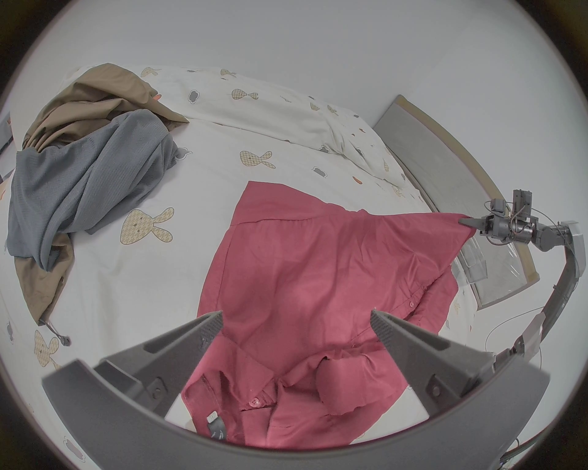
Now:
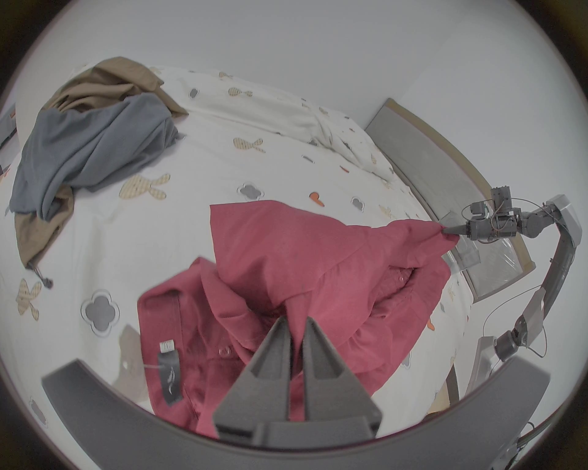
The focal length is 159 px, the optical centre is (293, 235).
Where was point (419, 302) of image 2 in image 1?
[426, 326]
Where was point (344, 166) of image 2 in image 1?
[357, 176]
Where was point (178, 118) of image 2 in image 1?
[177, 129]
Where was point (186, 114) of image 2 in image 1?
[185, 122]
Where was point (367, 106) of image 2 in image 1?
[376, 103]
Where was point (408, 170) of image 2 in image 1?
[418, 172]
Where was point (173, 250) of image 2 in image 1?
[189, 303]
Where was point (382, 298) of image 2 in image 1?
hidden
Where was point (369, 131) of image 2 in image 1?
[379, 130]
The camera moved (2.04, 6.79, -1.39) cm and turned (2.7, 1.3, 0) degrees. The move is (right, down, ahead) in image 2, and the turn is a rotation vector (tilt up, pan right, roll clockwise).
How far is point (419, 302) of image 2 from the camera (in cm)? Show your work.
Same point in image 1: (426, 326)
Lens distortion: too large to triangulate
Depth ≈ 25.5 cm
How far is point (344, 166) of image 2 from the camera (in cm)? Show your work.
Same point in image 1: (357, 176)
Lens distortion: too large to triangulate
Depth ≈ 52.1 cm
